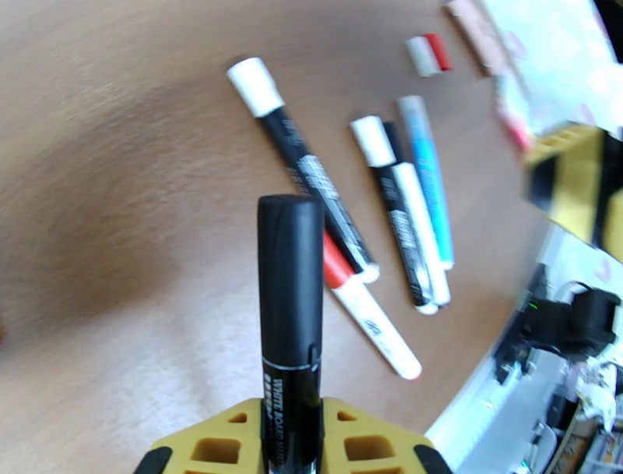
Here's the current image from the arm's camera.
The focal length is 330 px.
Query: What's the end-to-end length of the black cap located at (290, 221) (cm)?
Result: 3.8 centimeters
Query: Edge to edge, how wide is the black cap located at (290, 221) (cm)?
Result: 1.3 centimeters
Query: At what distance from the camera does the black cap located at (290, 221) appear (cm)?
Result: 6.5 centimeters
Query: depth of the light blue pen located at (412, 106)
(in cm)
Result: 21.7 centimeters
